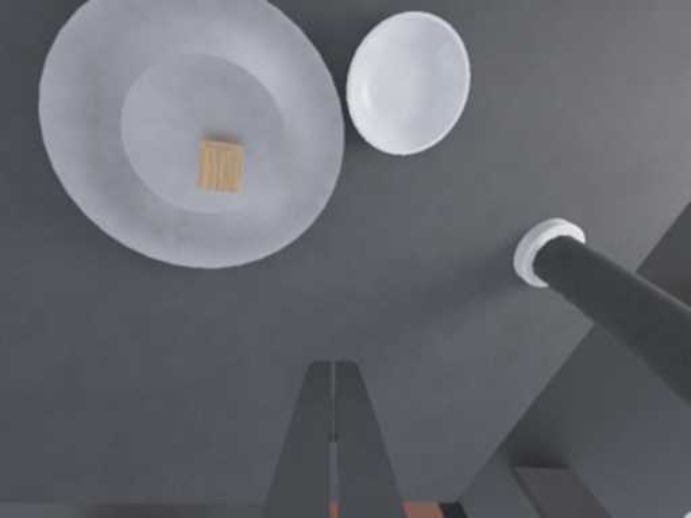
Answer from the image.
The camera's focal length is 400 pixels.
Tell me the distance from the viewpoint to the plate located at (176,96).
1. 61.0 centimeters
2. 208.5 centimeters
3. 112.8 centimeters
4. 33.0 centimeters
4.
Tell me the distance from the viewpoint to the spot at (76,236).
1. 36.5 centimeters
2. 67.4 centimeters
1.
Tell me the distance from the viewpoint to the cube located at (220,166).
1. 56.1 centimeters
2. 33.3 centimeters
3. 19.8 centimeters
2.
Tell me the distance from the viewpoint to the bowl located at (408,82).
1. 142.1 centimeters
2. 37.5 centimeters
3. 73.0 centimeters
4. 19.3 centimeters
2.
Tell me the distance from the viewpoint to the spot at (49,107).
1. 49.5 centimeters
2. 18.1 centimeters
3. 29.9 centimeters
3.
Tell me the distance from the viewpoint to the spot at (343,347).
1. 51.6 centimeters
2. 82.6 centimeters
1.
